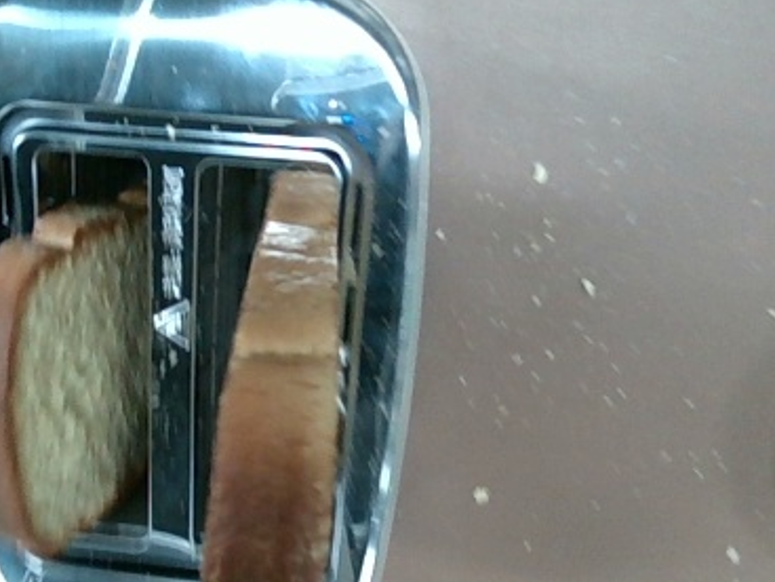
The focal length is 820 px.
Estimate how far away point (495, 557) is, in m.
0.491
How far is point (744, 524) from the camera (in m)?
0.468
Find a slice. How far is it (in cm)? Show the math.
Location: (53, 344)
Endpoints: (52, 211), (52, 553)
Apparent size = 553 - 211 = 342 px
Actual size ≈ 10.8 cm
Depth = focal length * actual size / apparent size = 820 * 10.8 / 342 = 25.9 cm
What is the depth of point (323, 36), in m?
0.231
